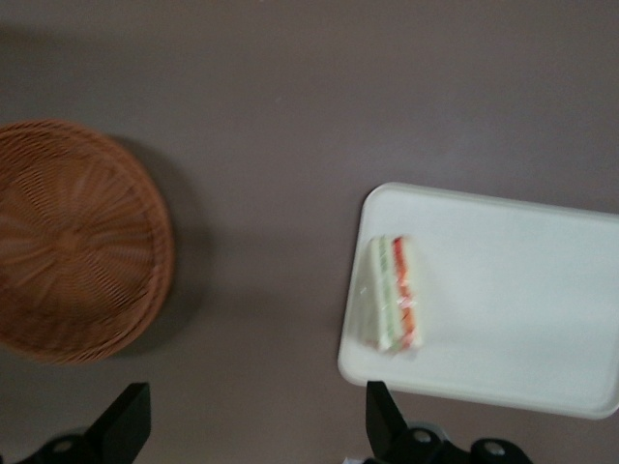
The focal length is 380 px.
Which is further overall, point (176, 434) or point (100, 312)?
point (176, 434)

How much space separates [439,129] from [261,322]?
339mm

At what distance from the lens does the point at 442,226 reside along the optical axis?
1.572 ft

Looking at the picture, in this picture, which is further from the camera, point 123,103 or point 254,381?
point 254,381

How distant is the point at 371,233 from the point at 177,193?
25.6 cm

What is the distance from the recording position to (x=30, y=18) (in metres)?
0.466

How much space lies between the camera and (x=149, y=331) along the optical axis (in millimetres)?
509

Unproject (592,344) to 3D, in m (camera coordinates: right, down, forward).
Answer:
(0.369, 0.142, 0.491)

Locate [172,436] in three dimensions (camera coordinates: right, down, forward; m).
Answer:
(-0.198, 0.283, 0.528)

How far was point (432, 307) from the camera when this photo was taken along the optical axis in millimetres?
492

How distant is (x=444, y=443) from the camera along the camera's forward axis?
0.103 m

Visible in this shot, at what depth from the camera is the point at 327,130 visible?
471 mm

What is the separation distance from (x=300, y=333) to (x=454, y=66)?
391 millimetres

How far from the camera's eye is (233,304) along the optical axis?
0.502 meters

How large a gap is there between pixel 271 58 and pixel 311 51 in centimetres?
5.1

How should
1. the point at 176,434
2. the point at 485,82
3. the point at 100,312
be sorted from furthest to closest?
the point at 176,434 > the point at 100,312 > the point at 485,82

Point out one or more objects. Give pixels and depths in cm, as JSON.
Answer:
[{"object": "cream tray", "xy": [522, 291], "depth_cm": 48.6}, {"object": "sandwich", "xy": [392, 293], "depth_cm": 42.9}, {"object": "reddish-brown wicker basket", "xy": [67, 241], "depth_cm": 48.2}]

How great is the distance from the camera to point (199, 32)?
1.514ft
